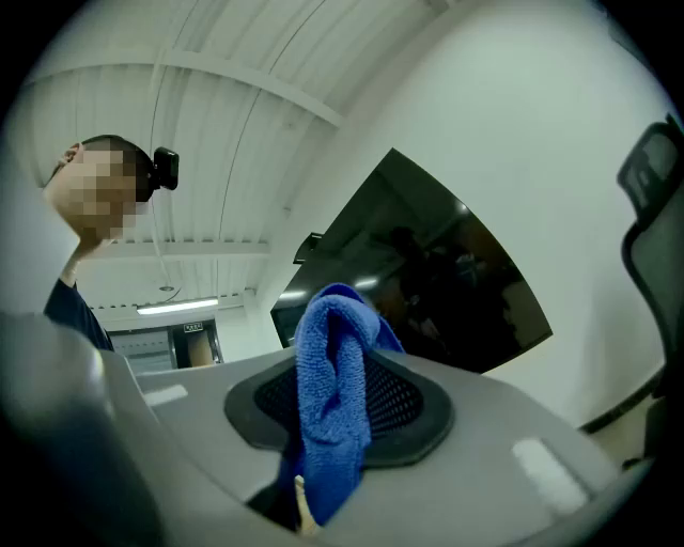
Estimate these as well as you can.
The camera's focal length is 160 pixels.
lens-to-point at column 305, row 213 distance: 1.64 meters.
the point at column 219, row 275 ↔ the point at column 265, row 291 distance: 0.81 meters.
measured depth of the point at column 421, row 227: 0.43 meters.
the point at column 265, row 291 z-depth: 2.55 meters.
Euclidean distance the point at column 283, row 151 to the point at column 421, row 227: 1.54 meters.
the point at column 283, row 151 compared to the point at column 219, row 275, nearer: The point at column 283, row 151.
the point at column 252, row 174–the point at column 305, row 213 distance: 0.66 meters.
